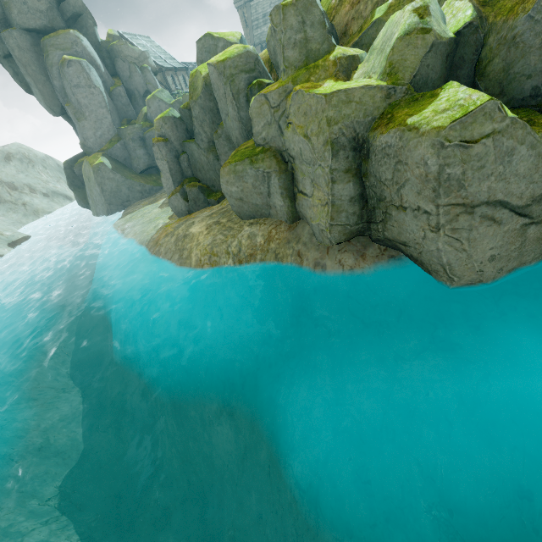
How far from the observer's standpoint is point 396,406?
6.70 metres

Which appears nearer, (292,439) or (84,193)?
(292,439)

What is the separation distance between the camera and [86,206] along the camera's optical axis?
34.7 m

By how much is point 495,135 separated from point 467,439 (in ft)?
20.9

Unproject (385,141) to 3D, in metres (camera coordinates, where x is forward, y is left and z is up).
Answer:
(6.44, -2.73, 3.09)

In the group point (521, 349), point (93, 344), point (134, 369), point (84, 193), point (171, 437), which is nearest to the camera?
point (521, 349)

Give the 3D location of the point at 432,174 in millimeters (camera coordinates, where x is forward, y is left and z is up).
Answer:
(5734, -3414, 2034)

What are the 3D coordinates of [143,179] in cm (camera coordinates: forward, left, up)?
(3095, 1456, 1050)

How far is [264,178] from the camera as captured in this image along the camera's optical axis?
10.7 meters

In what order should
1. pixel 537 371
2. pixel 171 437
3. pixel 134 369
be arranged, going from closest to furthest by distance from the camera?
pixel 537 371 < pixel 171 437 < pixel 134 369

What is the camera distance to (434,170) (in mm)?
5668

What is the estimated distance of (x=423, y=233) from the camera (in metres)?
6.75

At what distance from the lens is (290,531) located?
884 centimetres

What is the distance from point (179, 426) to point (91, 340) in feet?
43.2

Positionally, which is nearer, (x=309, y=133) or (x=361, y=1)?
(x=309, y=133)

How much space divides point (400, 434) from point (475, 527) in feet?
7.30

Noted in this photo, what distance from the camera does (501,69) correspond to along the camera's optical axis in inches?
262

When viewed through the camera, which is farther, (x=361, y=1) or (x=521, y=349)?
(x=361, y=1)

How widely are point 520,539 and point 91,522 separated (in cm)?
1591

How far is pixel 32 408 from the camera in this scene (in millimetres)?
14727

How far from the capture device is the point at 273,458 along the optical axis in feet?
30.5

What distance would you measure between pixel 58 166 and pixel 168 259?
64.5 meters

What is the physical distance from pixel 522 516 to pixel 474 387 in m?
2.84
